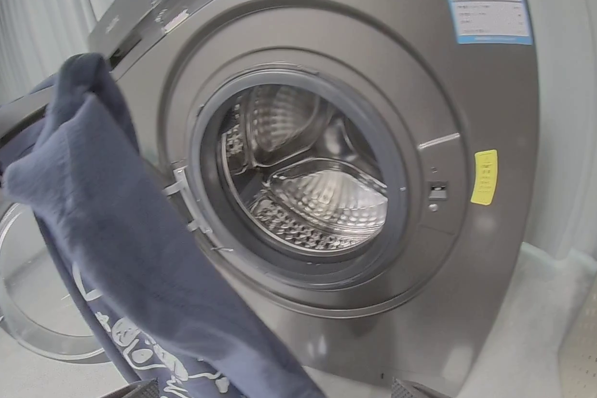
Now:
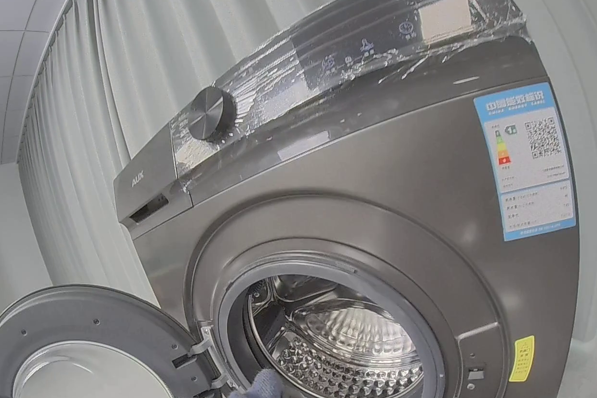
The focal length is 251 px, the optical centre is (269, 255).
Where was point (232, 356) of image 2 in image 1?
[205, 196]
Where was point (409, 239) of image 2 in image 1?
[368, 40]
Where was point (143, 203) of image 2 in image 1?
[117, 45]
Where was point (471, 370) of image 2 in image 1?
[434, 188]
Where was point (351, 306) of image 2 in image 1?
[326, 168]
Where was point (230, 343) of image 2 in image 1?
[203, 182]
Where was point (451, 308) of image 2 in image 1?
[411, 114]
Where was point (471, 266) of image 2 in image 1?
[427, 66]
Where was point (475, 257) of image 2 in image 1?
[431, 58]
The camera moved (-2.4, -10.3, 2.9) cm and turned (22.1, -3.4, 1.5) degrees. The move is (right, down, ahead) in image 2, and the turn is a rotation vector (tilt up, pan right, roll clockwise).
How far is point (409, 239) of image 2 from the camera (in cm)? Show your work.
In image 1: (368, 40)
Lens distortion: too large to triangulate
Depth: about 19.8 cm
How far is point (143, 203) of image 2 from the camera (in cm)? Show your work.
In image 1: (117, 45)
Lens distortion: too large to triangulate
Depth: about 35.1 cm
